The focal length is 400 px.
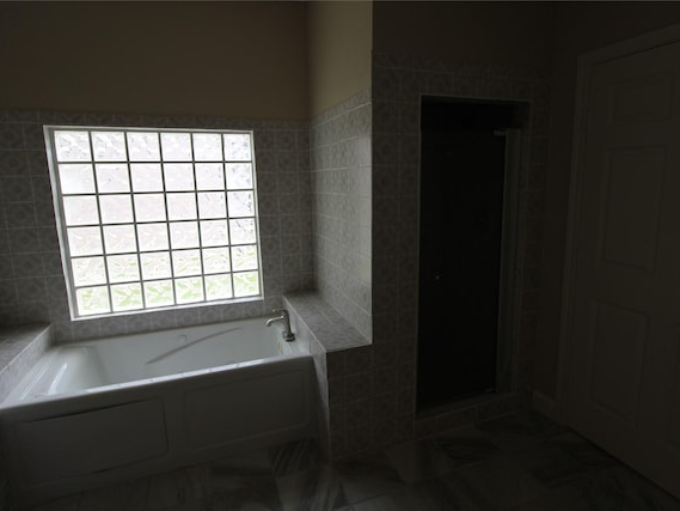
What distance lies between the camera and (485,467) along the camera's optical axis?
2099 millimetres

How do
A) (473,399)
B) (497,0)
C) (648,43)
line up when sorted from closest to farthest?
(648,43) → (497,0) → (473,399)

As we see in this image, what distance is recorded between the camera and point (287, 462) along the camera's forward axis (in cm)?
222

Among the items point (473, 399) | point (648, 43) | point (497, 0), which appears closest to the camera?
point (648, 43)

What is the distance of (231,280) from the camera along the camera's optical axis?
312 centimetres

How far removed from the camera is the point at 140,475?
2.13 m

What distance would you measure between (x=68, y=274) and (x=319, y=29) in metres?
2.30

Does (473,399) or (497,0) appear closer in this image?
(497,0)

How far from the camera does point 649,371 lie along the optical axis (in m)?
1.91

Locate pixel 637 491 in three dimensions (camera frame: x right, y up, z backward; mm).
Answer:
(1416, -1120, -1887)

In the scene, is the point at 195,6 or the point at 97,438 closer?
the point at 97,438

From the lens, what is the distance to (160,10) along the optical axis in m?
2.57

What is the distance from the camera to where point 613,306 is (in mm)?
2054

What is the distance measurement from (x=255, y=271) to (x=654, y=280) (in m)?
2.50

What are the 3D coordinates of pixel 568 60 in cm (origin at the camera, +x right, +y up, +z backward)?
(125, 107, -218)

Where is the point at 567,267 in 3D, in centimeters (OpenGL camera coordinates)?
(130, -7, -227)

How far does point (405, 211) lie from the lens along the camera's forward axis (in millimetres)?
2083

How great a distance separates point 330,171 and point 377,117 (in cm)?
72

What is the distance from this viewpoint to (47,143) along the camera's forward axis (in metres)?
2.52

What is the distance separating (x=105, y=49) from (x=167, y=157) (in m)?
0.71

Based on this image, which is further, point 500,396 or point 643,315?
point 500,396

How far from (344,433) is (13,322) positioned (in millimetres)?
2224

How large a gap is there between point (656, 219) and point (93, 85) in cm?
318
